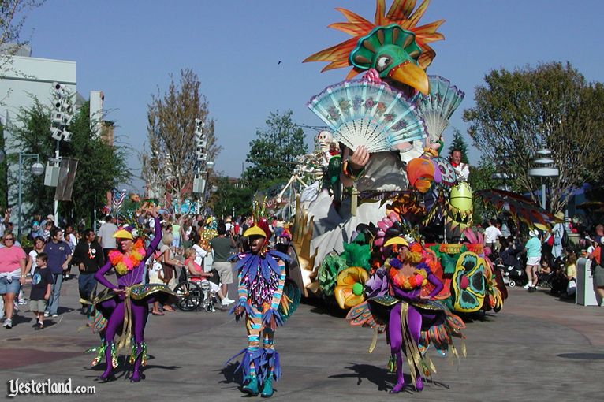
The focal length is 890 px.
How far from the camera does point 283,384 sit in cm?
945

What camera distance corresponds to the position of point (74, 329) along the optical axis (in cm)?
1461

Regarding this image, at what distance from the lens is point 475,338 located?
13219mm

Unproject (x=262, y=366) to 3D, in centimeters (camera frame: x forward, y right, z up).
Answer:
(881, -39, -165)

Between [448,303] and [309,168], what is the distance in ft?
29.2

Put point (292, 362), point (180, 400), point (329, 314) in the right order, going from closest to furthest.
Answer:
point (180, 400), point (292, 362), point (329, 314)

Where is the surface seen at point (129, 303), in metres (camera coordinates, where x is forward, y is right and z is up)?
(9.77, -1.90, -1.13)

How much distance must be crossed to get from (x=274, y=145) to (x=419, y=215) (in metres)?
48.5

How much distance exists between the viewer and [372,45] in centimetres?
1708

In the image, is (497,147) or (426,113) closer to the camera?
(426,113)

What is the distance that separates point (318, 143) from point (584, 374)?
12.4 meters

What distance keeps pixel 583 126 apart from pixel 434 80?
22.3m

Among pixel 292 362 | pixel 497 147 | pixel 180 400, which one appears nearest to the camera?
pixel 180 400

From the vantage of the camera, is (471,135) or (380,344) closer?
(380,344)

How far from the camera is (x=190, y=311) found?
57.2 ft

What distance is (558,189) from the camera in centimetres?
3819

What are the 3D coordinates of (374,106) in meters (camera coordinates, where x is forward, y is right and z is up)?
(14.59, 1.19, 1.57)

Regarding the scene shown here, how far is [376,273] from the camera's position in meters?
10.5

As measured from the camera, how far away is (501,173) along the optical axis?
3825cm

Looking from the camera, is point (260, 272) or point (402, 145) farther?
point (402, 145)

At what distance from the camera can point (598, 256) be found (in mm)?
17828

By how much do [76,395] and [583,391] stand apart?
515 centimetres

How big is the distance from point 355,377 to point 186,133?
37727 mm
